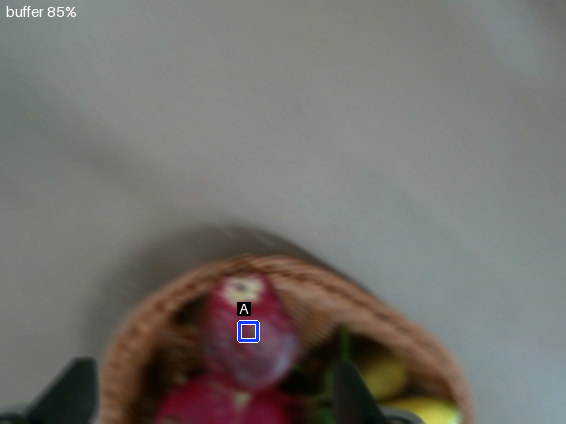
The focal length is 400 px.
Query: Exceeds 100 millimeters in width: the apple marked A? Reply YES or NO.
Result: NO
